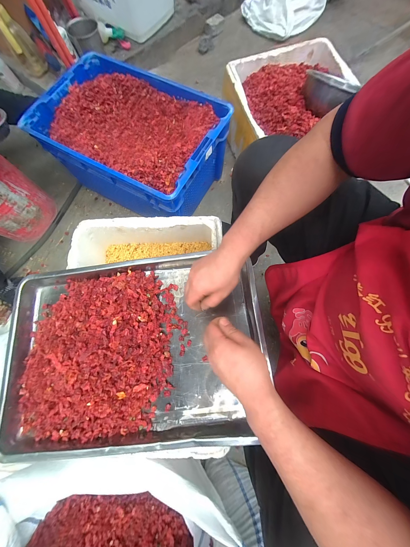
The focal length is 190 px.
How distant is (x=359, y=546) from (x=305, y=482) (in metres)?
0.051

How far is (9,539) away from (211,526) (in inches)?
18.94

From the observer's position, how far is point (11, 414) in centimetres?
44.5

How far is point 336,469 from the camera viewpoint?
20.2 centimetres

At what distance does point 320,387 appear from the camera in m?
0.349

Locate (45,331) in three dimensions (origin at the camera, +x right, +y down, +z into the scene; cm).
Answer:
(-40.0, 14.5, 47.3)

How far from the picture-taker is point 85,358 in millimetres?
357

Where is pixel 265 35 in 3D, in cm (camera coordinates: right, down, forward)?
(39.5, -155.0, 123.4)

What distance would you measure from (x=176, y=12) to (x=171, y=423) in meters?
1.969

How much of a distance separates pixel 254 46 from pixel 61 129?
142.6 centimetres

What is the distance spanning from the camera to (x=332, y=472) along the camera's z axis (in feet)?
0.649

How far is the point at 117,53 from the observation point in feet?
3.488

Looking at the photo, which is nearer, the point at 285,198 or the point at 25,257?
the point at 285,198

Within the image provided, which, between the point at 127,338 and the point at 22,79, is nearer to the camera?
the point at 127,338

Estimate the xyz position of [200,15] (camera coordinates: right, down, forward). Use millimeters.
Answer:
(-26, -1552, 1137)

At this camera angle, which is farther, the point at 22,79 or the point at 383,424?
the point at 22,79

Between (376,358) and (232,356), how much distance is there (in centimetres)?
19.3

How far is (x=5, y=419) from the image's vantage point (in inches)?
17.31

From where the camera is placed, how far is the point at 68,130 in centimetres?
67.7

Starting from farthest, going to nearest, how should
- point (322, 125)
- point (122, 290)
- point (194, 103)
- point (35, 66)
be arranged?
point (35, 66) > point (194, 103) > point (122, 290) > point (322, 125)

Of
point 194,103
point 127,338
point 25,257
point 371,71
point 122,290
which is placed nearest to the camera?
point 127,338

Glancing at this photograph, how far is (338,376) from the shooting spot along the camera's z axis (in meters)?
0.337

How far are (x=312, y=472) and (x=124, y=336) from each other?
34.6 centimetres
